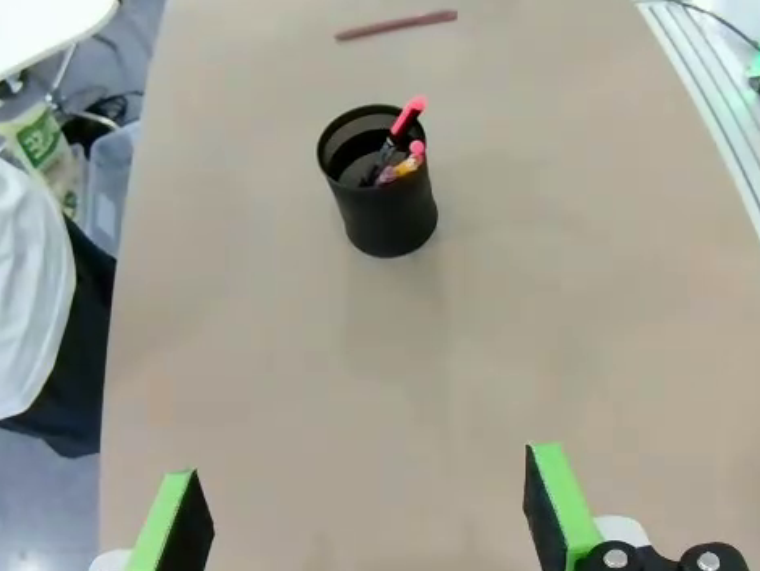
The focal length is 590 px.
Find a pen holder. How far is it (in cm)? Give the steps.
Pixel: (388, 217)
Endpoints: (354, 111), (410, 251)
Size in the image = sqrt((410 - 354)^2 + (251 - 111)^2) = 151 px
Real size ≈ 12.3 cm
Depth = focal length * real size / size in the image = 590 * 12.3 / 151 = 48.1 cm
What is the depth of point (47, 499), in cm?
151.3
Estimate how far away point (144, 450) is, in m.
0.47
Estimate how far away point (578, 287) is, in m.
0.45
